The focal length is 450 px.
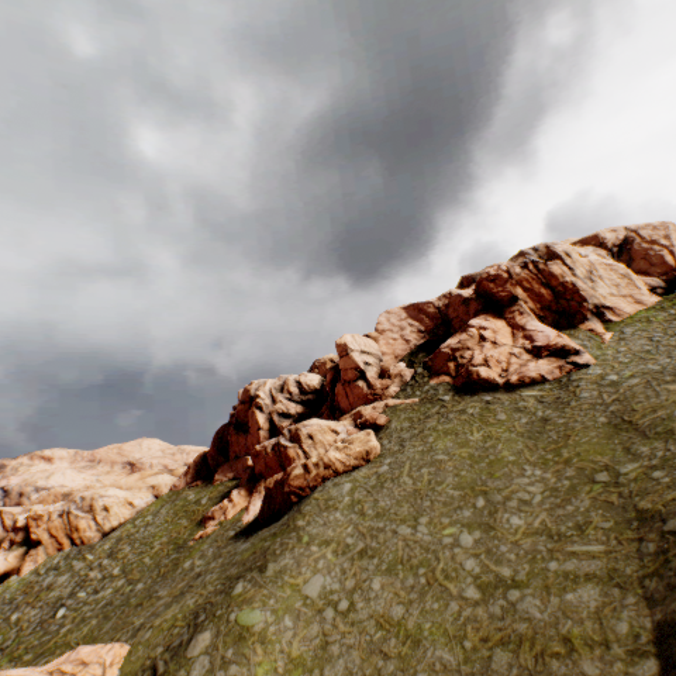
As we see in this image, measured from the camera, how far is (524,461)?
96.5ft

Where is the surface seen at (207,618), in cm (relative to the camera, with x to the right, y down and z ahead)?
(-710, 1550, 2415)

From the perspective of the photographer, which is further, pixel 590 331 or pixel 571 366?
pixel 590 331

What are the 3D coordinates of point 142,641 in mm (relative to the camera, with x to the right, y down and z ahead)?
(-11329, 17818, 25844)

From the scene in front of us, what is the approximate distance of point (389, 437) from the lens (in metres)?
39.0

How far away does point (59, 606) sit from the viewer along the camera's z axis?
134ft

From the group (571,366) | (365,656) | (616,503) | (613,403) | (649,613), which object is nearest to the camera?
(649,613)

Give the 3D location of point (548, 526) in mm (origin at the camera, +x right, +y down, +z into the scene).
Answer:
(11281, 10139, 22858)

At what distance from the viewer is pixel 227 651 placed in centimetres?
2157

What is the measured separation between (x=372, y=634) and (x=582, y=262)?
45.6 meters

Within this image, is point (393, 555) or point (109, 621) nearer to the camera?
point (393, 555)

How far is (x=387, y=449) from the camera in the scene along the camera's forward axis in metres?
37.0

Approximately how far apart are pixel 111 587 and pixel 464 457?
3351 centimetres

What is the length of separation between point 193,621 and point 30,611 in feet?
95.7

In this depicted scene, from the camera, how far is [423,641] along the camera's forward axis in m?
19.1

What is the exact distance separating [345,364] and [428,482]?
2347cm

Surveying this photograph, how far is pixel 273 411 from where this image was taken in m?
57.9

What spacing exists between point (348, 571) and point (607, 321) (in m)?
38.1

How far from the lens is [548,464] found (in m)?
28.2

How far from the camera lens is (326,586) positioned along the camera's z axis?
2420 cm

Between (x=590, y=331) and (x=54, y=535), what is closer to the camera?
(x=590, y=331)

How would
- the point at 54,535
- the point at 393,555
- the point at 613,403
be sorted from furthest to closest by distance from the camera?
the point at 54,535 > the point at 613,403 > the point at 393,555

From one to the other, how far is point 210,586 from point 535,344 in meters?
34.1
